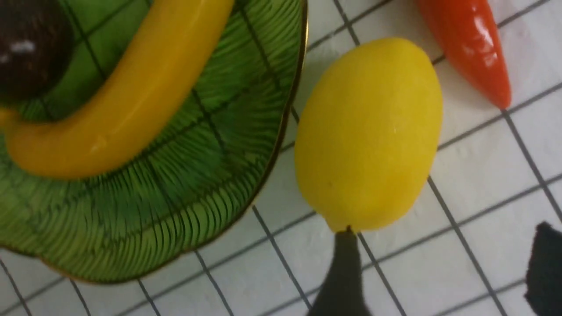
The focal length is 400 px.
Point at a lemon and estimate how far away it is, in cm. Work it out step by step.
Location: (369, 131)
Opposite edges: (350, 226), (386, 39)
Apparent size = sqrt((386 - 350)**2 + (226 - 39)**2) = 190 px
Physical size ~ 8.6 cm
Depth = focal length * physical size / apparent size = 400 * 8.6 / 190 = 18.1 cm
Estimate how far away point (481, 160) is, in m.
0.214
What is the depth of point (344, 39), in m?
0.224
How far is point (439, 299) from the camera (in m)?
0.226
